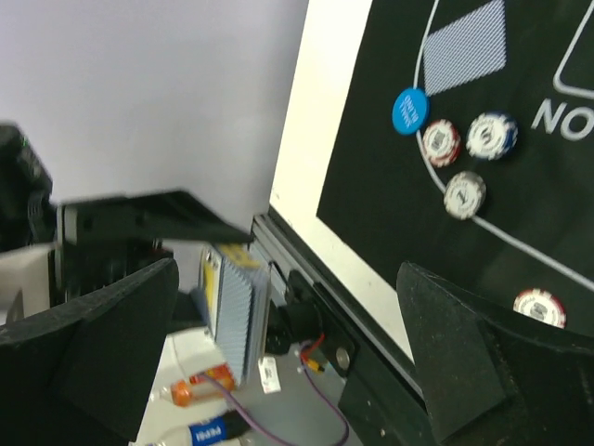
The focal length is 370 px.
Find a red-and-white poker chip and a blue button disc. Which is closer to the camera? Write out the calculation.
Red-and-white poker chip: at (536, 304), depth ≈ 30.2 cm
Blue button disc: at (411, 106), depth ≈ 40.7 cm
Comparison: 30.2 < 40.7
Closer: red-and-white poker chip
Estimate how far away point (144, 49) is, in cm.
56.2
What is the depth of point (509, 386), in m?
0.073
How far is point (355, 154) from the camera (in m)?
0.502
